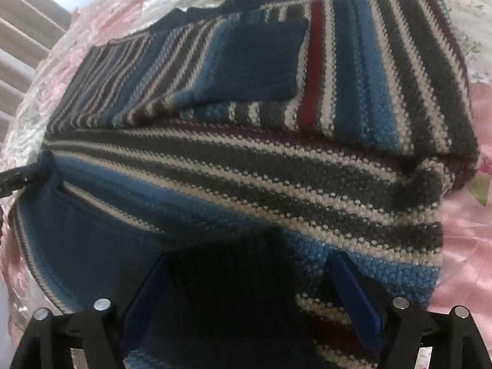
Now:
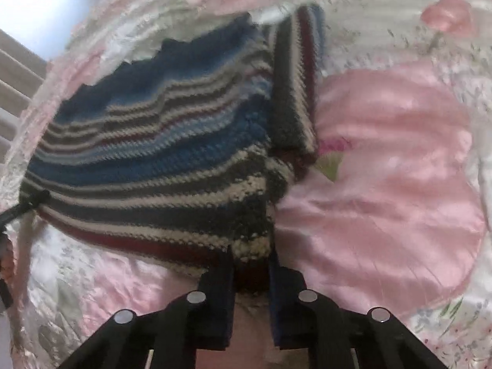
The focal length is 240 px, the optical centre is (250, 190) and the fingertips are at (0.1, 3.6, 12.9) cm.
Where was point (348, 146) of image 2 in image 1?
out of view
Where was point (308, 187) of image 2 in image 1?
[460, 206]
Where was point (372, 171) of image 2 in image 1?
out of view
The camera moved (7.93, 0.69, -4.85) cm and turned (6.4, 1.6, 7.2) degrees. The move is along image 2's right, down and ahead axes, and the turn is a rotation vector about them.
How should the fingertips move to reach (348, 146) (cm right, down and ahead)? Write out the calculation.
Same point in image 1: out of view, so can't triangulate
Estimated depth ~ 13.9 cm
Right of the camera ~ 6.1 cm
Down from the camera ~ -2.7 cm
Offset = (right, down, depth) - fingertips = (6.1, -2.7, 13.9) - (0.1, 3.6, 12.9) = (6.0, -6.3, 1.0) cm
Between the fingers? no
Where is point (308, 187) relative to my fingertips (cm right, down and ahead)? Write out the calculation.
Same point in image 1: (460, 206)
Lens distortion: too large to triangulate
Estimated depth ~ 14.2 cm
Right of the camera = (x - centre x) * depth / focal length = (308 - 250) * 14.2 / 240 = 3.4 cm
Down from the camera = (y - centre y) * depth / focal length = (187 - 190) * 14.2 / 240 = -0.2 cm
Offset = (right, down, depth) - fingertips = (3.4, -0.2, 14.2) - (0.1, 3.6, 12.9) = (3.3, -3.8, 1.3) cm
Between the fingers? no
